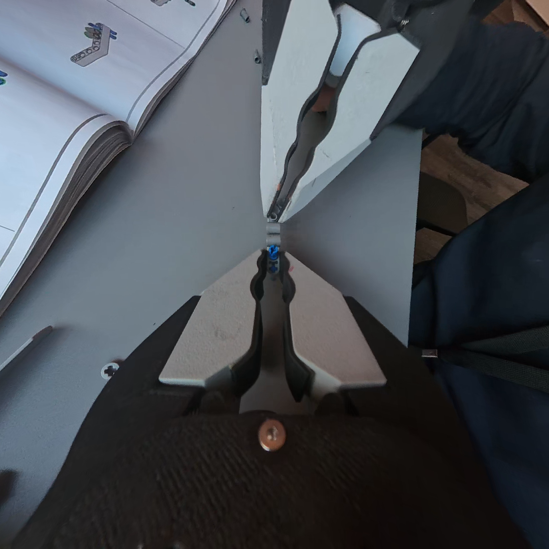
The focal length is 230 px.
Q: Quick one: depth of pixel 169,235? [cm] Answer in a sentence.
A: The distance from the camera to pixel 169,235 is 13.9 centimeters.
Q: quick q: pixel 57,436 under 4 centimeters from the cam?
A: no
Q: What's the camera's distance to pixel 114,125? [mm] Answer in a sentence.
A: From the viewpoint of this photo, pixel 114,125 is 122 millimeters away.
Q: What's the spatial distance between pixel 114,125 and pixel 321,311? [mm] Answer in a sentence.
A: distance from pixel 114,125 to pixel 321,311 is roughly 143 millimeters
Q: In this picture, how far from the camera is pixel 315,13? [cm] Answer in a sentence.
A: Looking through the camera, pixel 315,13 is about 10.3 centimeters away.
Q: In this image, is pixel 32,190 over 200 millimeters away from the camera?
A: no
